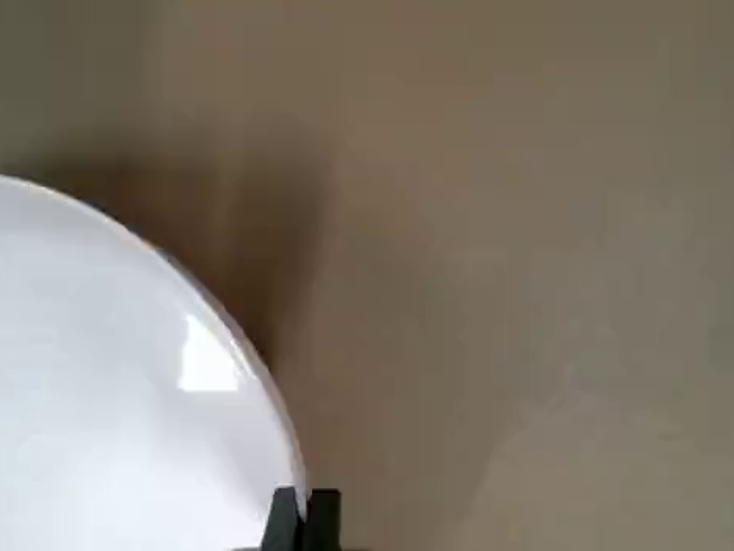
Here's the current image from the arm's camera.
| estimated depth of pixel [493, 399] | 20.4 centimeters |
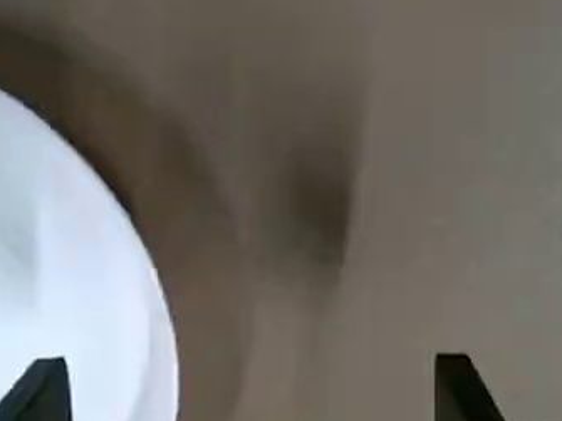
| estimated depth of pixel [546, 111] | 17.8 centimeters |
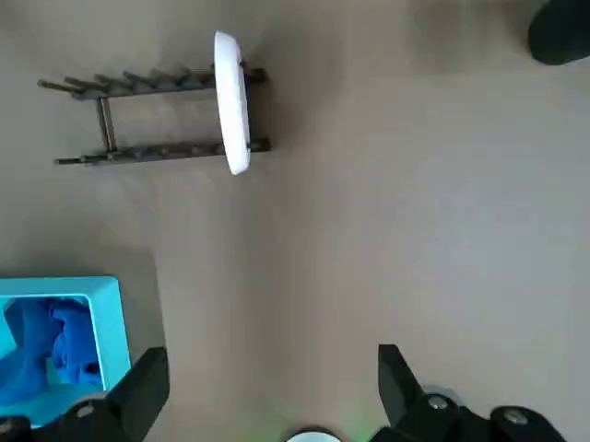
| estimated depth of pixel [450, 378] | 67.2 centimeters |
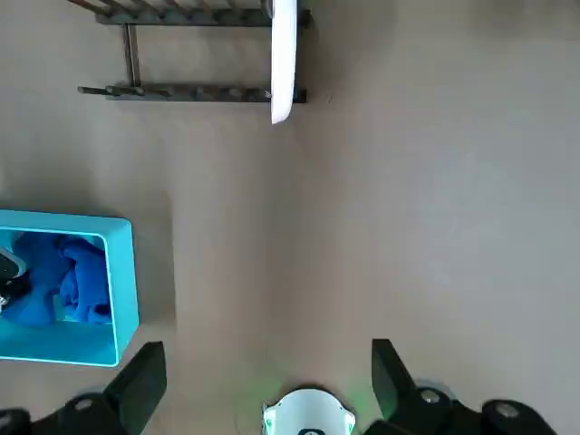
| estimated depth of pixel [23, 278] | 61.0 centimeters |
